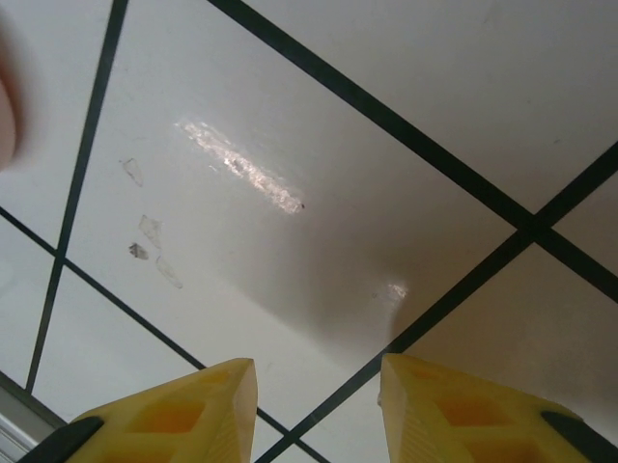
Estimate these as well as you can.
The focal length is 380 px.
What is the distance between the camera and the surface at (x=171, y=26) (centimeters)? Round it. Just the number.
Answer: 8
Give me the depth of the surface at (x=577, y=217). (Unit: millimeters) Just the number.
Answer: 71
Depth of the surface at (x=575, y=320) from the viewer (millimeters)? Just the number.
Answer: 79
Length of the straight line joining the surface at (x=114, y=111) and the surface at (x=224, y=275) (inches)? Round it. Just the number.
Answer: 2
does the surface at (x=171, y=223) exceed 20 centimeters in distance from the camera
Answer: no
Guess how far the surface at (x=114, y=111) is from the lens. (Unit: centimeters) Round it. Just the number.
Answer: 10
